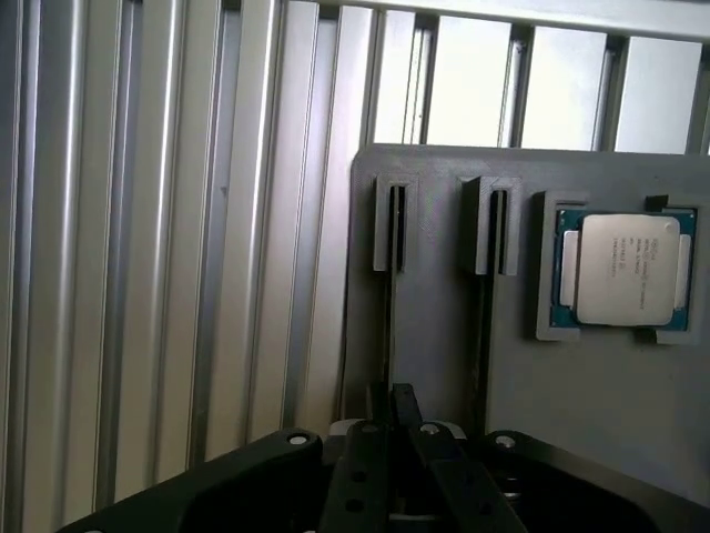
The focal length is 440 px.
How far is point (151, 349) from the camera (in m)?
0.19
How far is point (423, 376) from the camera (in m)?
0.18
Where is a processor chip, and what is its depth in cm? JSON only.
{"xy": [627, 282], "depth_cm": 16.5}
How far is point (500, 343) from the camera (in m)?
0.18
